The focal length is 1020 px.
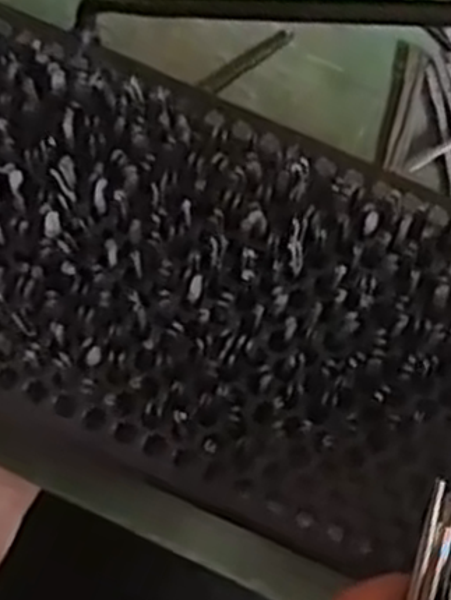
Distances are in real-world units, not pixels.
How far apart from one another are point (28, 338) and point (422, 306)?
143 millimetres

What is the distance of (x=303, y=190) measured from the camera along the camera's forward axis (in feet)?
1.227

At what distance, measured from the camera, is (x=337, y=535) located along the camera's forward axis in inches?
14.03

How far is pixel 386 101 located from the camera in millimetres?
475

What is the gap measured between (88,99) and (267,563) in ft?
0.626

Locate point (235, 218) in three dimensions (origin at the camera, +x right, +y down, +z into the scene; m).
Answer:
(0.004, -0.029, 0.373)

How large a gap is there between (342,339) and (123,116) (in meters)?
0.115

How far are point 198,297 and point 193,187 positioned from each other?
0.132ft

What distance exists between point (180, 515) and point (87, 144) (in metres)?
0.151

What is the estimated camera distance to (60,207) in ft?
1.237

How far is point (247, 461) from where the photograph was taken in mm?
360

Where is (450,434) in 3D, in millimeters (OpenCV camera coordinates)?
(81, 49, 363)

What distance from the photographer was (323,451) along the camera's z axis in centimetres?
35.6

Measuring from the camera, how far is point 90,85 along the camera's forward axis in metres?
0.390

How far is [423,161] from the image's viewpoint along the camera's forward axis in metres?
0.458

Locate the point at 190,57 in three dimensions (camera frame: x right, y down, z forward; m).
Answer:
(-0.016, -0.112, 0.480)

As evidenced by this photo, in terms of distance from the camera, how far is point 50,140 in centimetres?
38.3
